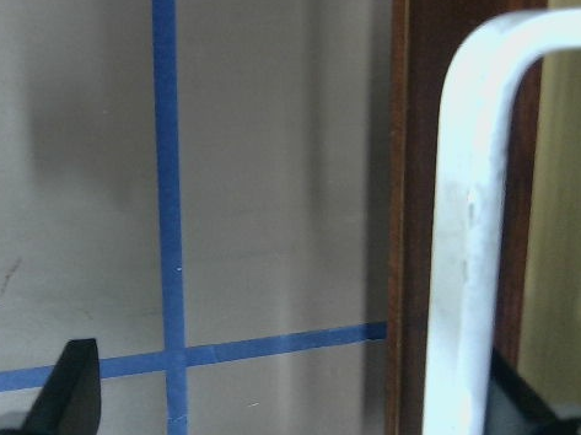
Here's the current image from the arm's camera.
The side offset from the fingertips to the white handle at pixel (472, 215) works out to 4.7 cm right.
